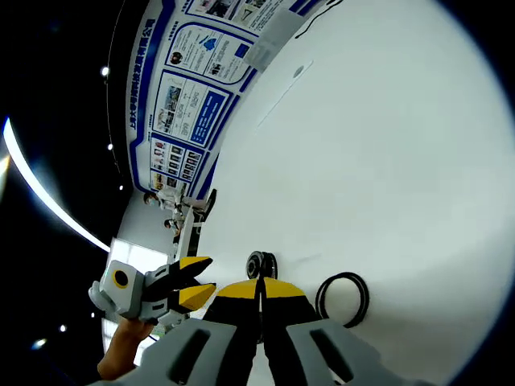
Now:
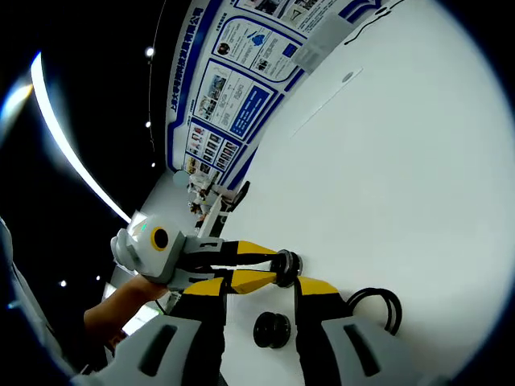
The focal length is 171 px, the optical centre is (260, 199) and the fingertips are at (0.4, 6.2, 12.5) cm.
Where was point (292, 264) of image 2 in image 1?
[265, 263]
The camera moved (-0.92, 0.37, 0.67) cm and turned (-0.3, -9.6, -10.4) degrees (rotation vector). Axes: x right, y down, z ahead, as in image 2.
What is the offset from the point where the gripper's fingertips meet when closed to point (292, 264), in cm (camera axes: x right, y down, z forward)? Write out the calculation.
Same point in image 1: (265, 263)
Lens distortion: small
Without the rotation = (265, 263) rotated by (0.3, 9.6, 10.4) degrees = (282, 265)
Parallax in x = 282 − 292 = -10 px
Pixels from centre = 282 − 260 = 22 px
Depth = (focal length × move right − pixels from centre × move ahead) / parallax = (171 × (-0.92) − 22 × 0.67) / (-10) = (-157.32 − 14.74) / (-10) = -172.06 / (-10) = 17.2 cm
Right of the camera ≈ 3.5 cm
Down from the camera ≈ 7.1 cm
Offset = (right, down, depth) − fingertips = (3.5, 7.1, 17.2) − (0.4, 6.2, 12.5) = (3.1, 0.9, 4.7) cm
Is that point where the fingertips would close? no
